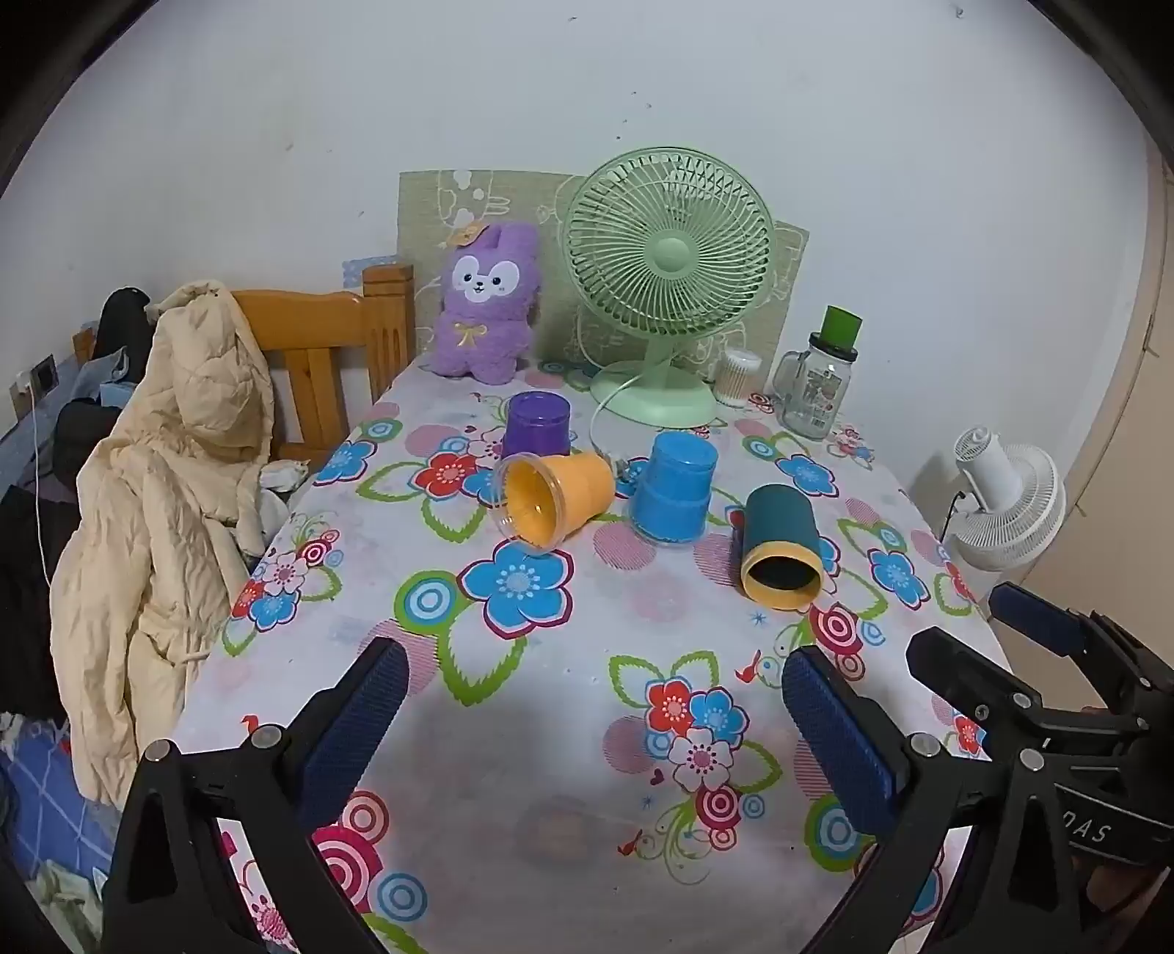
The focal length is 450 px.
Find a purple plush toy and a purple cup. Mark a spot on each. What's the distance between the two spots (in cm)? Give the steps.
Purple plush toy: at (491, 276), depth ≈ 51.0 cm
Purple cup: at (536, 415), depth ≈ 36.5 cm
Difference in the image plane ≈ 23.6 cm
Depth difference = 51.0 - 36.5 = 14.5 cm
Straight-line distance = sqrt(difference in the image plane^2 + depth difference^2) = sqrt(23.6^2 + 14.5^2) = 27.7 cm
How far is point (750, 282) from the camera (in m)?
0.40
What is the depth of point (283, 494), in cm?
59.1
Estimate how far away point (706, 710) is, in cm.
26.4
